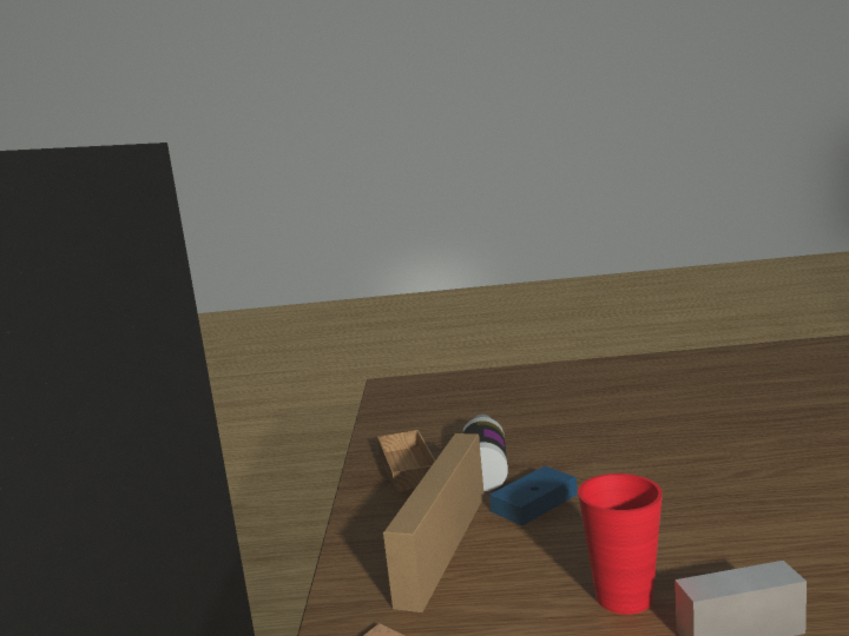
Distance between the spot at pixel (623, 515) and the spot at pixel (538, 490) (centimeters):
22
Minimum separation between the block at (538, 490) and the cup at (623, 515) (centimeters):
13
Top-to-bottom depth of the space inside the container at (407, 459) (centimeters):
2
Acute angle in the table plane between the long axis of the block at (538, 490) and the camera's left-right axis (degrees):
40
